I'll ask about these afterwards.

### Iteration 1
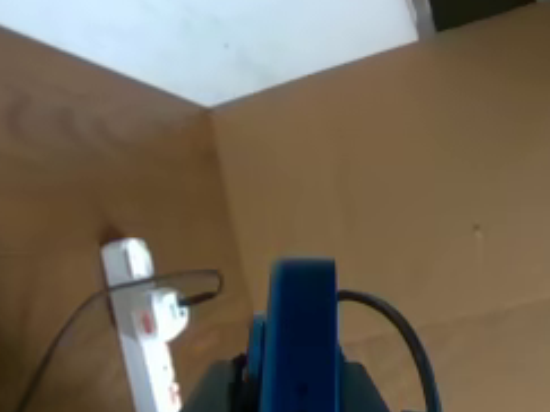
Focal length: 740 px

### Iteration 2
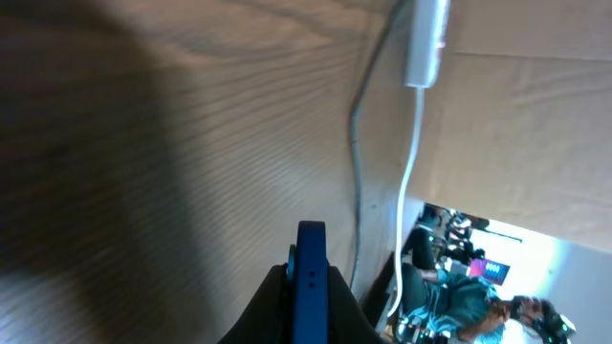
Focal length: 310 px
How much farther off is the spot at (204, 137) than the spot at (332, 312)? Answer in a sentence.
From the camera, the spot at (204, 137) is more distant than the spot at (332, 312) by 5.9 centimeters.
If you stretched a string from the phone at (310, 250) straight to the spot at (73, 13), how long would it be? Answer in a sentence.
The phone at (310, 250) and the spot at (73, 13) sit about 8.5 centimeters from each other.
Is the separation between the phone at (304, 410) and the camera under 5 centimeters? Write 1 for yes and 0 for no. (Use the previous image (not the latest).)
0
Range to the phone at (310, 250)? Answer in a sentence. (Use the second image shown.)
The range from the camera to the phone at (310, 250) is 8.0 centimeters.
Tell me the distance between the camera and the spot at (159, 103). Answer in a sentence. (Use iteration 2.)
The range from the camera to the spot at (159, 103) is 10.4 centimeters.
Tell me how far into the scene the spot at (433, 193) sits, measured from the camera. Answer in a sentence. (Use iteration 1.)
The camera is separated from the spot at (433, 193) by 106.9 centimeters.
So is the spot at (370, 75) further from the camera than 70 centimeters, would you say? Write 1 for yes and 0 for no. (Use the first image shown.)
1
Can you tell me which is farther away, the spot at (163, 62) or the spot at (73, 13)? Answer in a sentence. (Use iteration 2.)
Of the spot at (163, 62) and the spot at (73, 13), the one farther from the camera is the spot at (163, 62).
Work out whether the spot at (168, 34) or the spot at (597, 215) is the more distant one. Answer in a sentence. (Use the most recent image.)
Between the spot at (168, 34) and the spot at (597, 215), the more distant from the lens is the spot at (597, 215).
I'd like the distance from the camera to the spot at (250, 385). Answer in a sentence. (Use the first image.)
Measured from the camera, the spot at (250, 385) is 8.6 centimeters away.
